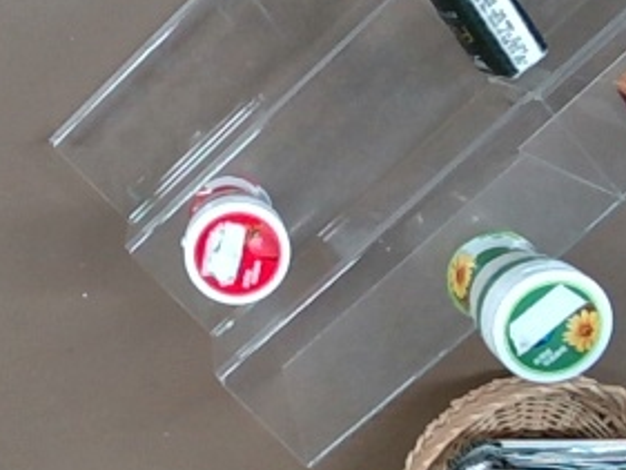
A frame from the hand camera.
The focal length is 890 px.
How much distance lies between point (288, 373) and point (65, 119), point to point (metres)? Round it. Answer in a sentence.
The actual distance between point (288, 373) and point (65, 119) is close to 0.22 metres.
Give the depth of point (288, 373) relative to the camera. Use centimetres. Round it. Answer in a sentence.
The distance from the camera to point (288, 373) is 59 centimetres.
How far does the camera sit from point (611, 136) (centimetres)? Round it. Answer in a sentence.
Along the camera's viewing axis, point (611, 136) is 52 centimetres out.
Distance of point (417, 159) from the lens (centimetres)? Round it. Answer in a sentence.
Looking through the camera, point (417, 159) is about 61 centimetres away.
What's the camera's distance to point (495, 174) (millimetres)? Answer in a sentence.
Measured from the camera, point (495, 174) is 519 millimetres away.
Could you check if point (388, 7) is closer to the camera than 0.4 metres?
no
